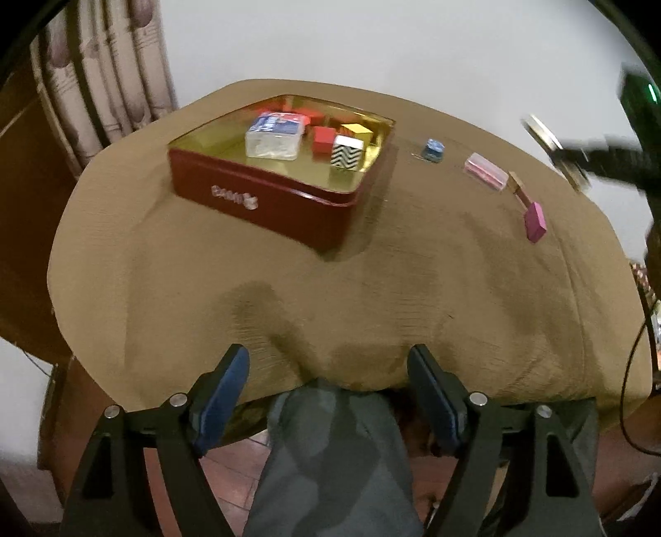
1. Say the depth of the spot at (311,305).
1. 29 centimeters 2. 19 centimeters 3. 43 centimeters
2
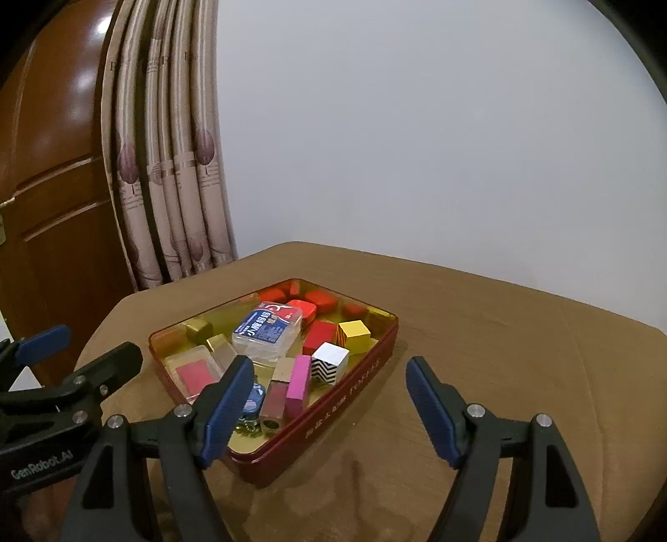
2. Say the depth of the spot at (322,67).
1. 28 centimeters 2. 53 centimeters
2
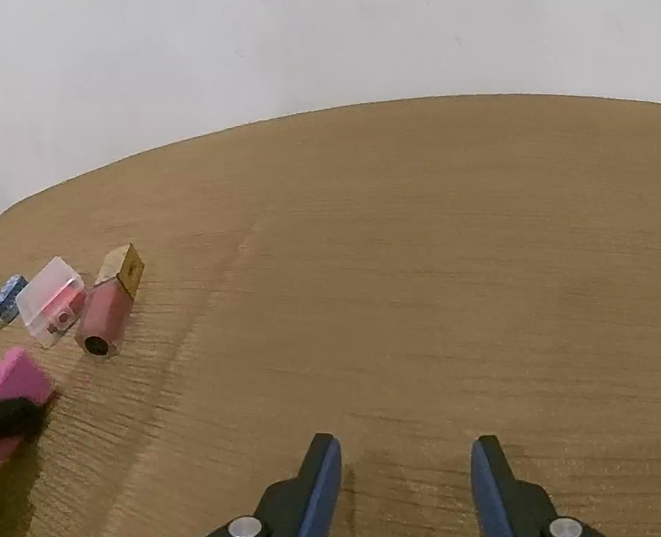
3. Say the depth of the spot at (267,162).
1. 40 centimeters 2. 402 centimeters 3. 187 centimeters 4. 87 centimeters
1
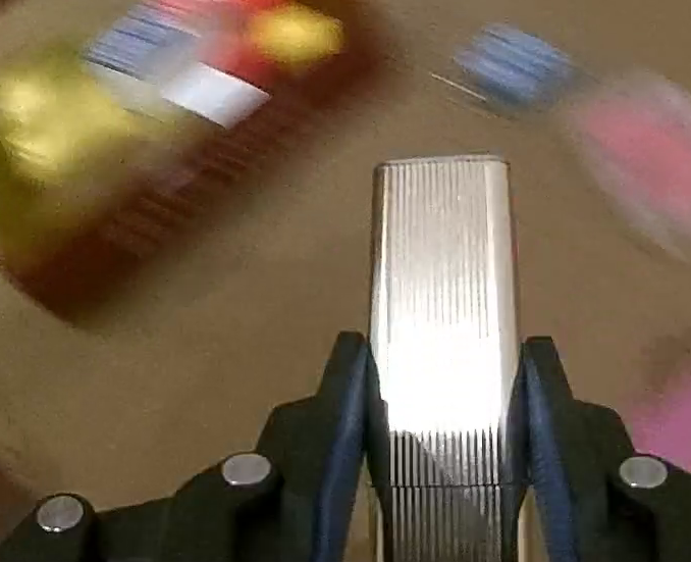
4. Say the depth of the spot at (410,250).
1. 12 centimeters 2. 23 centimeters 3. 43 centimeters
1
